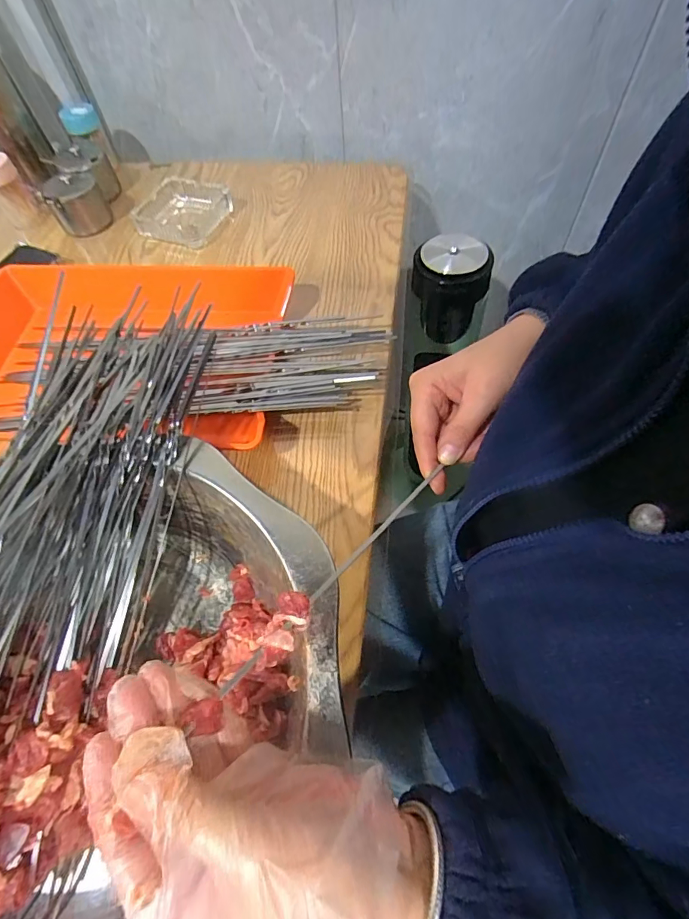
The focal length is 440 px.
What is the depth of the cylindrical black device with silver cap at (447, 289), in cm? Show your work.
Endpoints: (451, 233), (451, 344)
Actual size ≈ 18.0 cm
Size in the image = 344 - 233 = 111 px
Depth = focal length · actual size / size in the image = 440 · 18.0 / 111 = 71.4 cm
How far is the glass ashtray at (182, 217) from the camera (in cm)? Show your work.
Endpoints: (131, 213), (232, 212)
Actual size ≈ 14.1 cm
Size in the image = √((232 - 131)² + (213 - 212)²) = 101 px
Depth = focal length · actual size / size in the image = 440 · 14.1 / 101 = 61.4 cm
